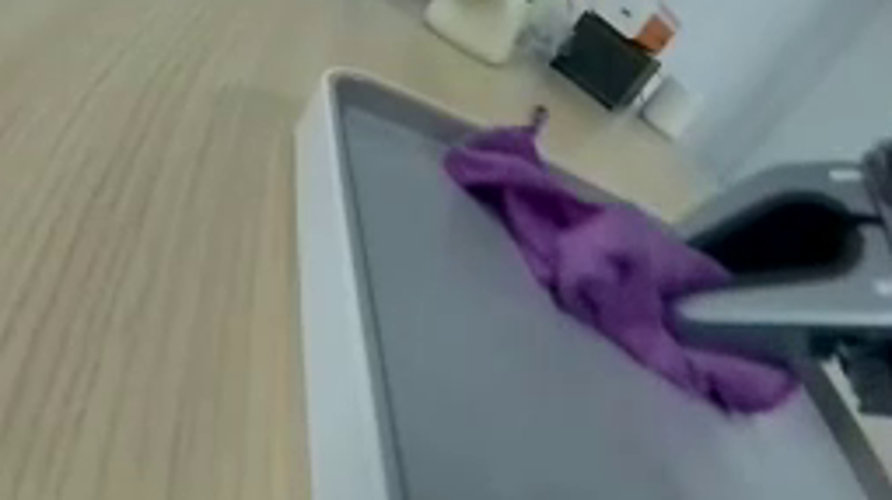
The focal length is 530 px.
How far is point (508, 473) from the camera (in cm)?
13.8
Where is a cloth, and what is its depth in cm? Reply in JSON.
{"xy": [596, 243], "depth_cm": 20.5}
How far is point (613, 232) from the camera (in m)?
0.200
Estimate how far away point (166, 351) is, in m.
0.134
